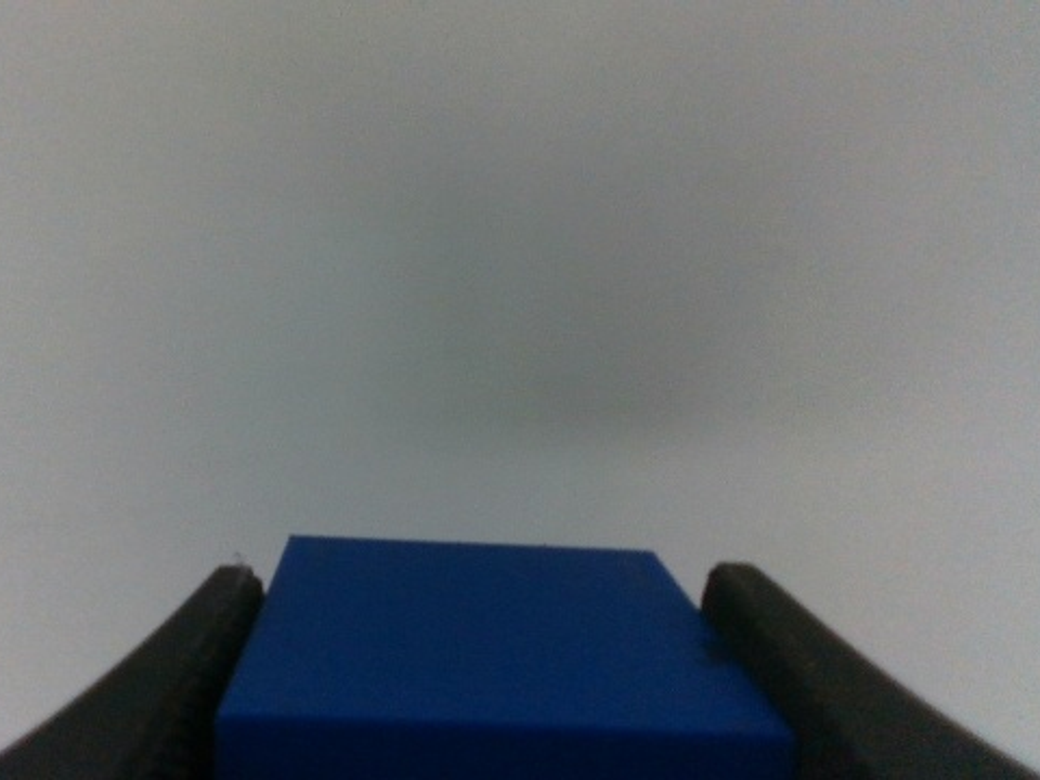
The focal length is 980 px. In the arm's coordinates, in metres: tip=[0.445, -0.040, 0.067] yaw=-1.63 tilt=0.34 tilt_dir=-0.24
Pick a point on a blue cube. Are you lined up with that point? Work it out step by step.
Blue cube: pixel (488, 659)
Going straight down, the gripper lands at: (468, 659)
Offset right in the image: about 0.000 m
Offset up in the image: about 0.005 m
Image right, in the arm's axes = (cos(yaw), sin(yaw)) = (cos(-1.63), sin(-1.63)) = (-0.059, -0.998)
Image up, in the arm's axes = (-sin(yaw), cos(yaw)) = (0.998, -0.059)
Move = offset right * image right + offset up * image up = 0.000 * (-0.059, -0.998) + 0.005 * (0.998, -0.059) = (0.005, 0.000) m
Target = tip + move = (0.445, -0.040) + (0.005, 0.000) = (0.450, -0.040) m
Length of the move = sqrt(0.005^2 + 0.000^2) = 0.005 m
Lined up (within 0.02 m)? 0.005 < 0.02, so yes
